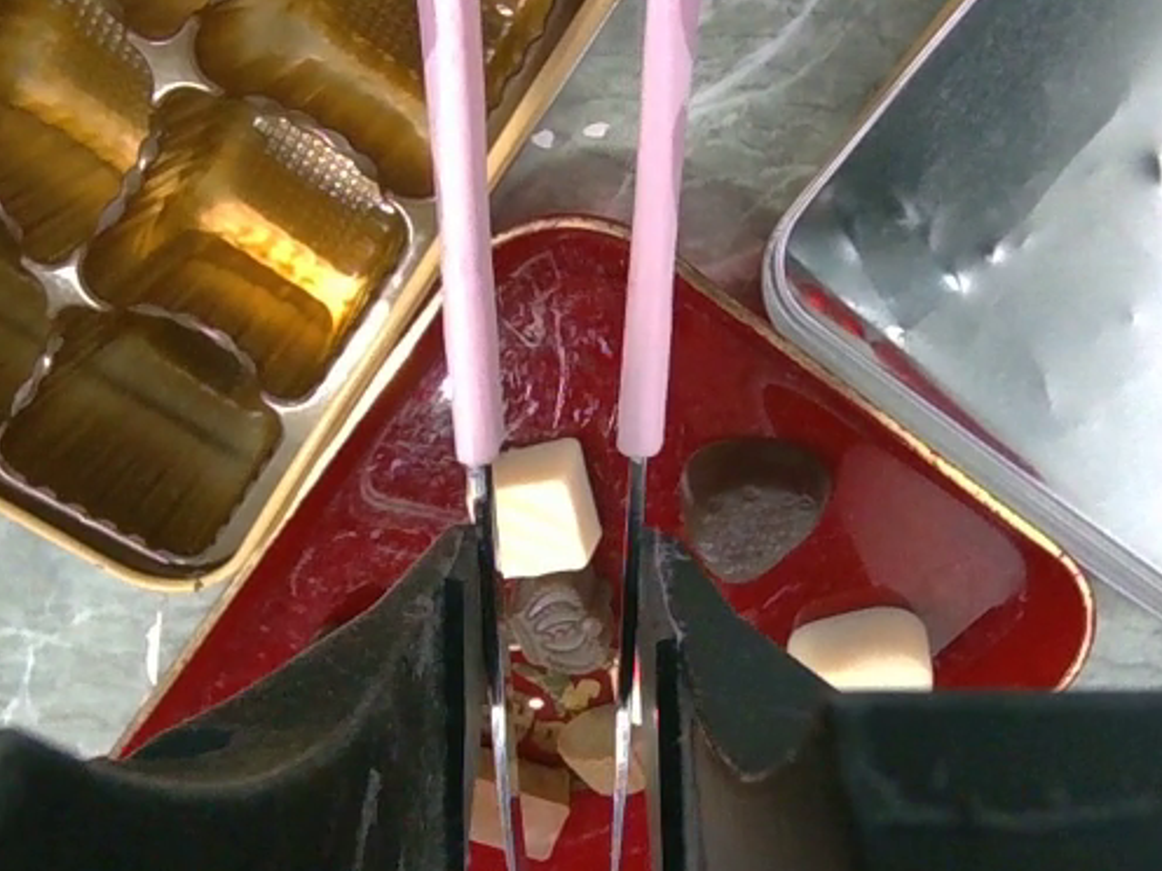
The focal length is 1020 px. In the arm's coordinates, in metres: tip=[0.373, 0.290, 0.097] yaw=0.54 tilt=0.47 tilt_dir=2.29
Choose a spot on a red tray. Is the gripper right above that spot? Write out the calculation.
Red tray: pixel (917, 546)
Where the gripper would land: (616, 361)
Offset right in the image: about 0.071 m
Offset up in the image: about -0.046 m
Image right, in the arm's axes = (cos(yaw), sin(yaw)) = (cos(0.54), sin(0.54)) = (0.858, 0.514)
Image up, in the arm's axes = (-sin(yaw), cos(yaw)) = (-0.514, 0.858)
Move = offset right * image right + offset up * image up = 0.071 * (0.858, 0.514) + (-0.046) * (-0.514, 0.858) = (0.085, -0.003) m
Target = tip + move = (0.373, 0.290) + (0.085, -0.003) = (0.458, 0.287) m
Distance to move = sqrt(0.085^2 + (-0.003)^2) = 0.085 m
Lined up (within 0.02 m)? 0.085 >= 0.02, so no
